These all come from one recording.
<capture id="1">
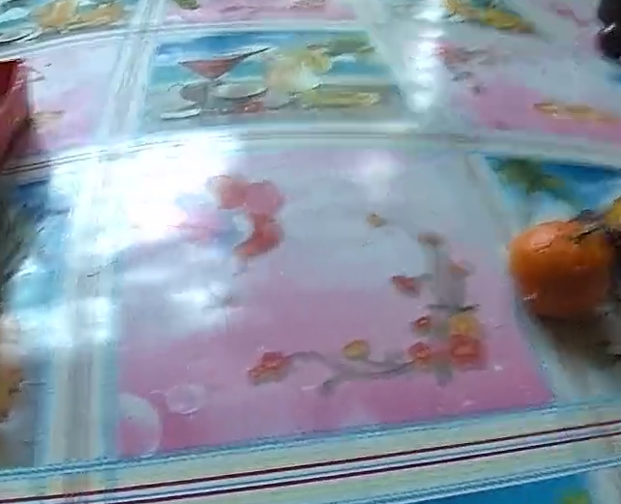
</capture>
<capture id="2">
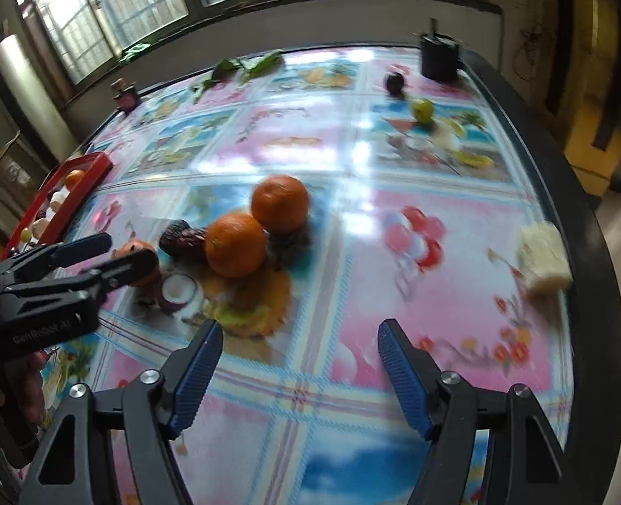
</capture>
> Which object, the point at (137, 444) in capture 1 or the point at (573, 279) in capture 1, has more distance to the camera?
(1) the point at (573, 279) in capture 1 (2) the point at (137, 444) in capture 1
(1) the point at (573, 279) in capture 1
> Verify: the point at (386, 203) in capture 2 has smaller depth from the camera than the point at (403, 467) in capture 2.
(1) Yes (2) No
(2) No
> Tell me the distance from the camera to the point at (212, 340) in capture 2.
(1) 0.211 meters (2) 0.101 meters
(2) 0.101 meters
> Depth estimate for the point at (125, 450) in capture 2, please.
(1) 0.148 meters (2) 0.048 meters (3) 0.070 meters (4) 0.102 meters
(4) 0.102 meters
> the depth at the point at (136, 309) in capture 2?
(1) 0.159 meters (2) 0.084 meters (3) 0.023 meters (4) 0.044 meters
(1) 0.159 meters
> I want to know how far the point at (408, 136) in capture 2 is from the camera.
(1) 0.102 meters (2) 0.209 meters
(2) 0.209 meters
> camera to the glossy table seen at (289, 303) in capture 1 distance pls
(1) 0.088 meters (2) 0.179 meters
(2) 0.179 meters
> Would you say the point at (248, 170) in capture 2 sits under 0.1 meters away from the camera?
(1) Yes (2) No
(2) No
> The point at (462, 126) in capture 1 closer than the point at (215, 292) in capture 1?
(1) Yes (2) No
(2) No
